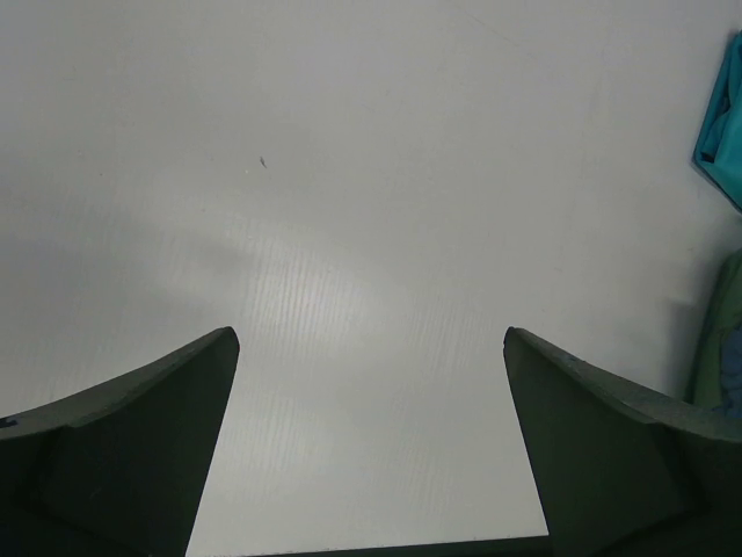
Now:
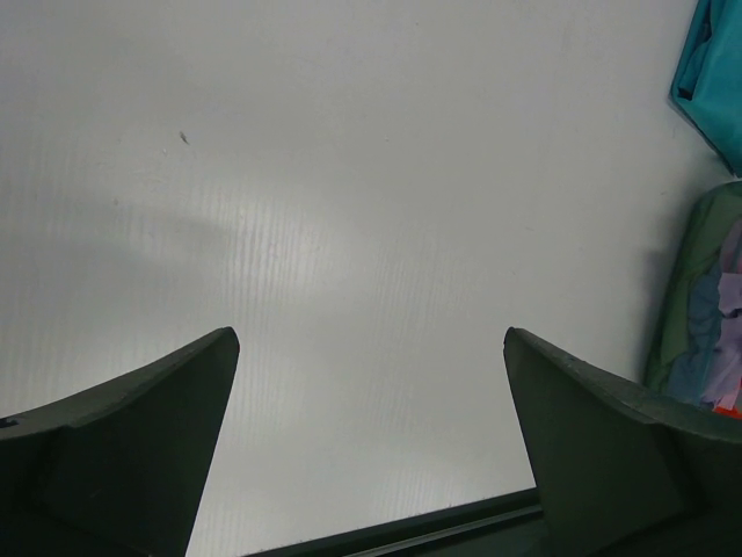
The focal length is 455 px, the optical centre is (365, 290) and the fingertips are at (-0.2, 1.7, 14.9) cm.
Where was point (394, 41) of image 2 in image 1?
[442, 96]
